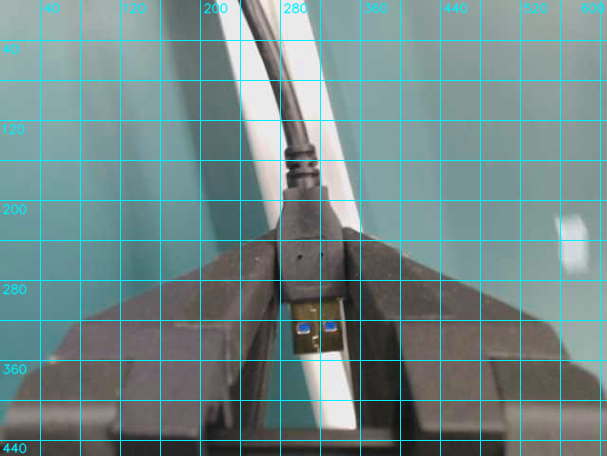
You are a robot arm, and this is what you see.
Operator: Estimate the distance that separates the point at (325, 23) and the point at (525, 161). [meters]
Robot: About 0.094 meters.
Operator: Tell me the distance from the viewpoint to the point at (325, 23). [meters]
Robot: Maybe 0.237 meters.
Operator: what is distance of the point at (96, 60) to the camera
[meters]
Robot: Looks like 0.232 meters.
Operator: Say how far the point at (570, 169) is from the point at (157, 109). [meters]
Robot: They're about 0.160 meters apart.
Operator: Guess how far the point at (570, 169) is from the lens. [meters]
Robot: Close to 0.232 meters.
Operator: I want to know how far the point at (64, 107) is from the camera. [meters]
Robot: 0.229 meters, roughly.
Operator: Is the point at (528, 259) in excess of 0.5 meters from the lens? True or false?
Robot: false
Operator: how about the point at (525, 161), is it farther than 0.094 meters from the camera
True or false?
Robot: true
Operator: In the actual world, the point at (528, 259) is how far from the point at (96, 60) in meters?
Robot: It's about 0.182 meters.
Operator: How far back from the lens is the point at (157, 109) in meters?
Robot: Somewhere near 0.230 meters.
